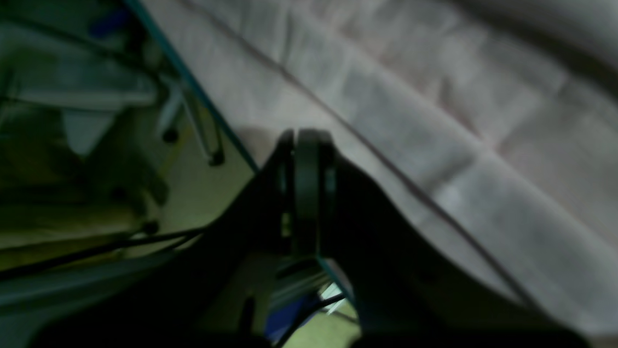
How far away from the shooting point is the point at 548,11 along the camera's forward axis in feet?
0.43

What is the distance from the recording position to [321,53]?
191mm

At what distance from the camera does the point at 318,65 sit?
193 mm

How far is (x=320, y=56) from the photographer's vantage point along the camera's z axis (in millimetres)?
192

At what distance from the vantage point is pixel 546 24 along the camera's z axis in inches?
5.18

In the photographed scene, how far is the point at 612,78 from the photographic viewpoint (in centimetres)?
12.0

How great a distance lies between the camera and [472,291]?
2.17 inches
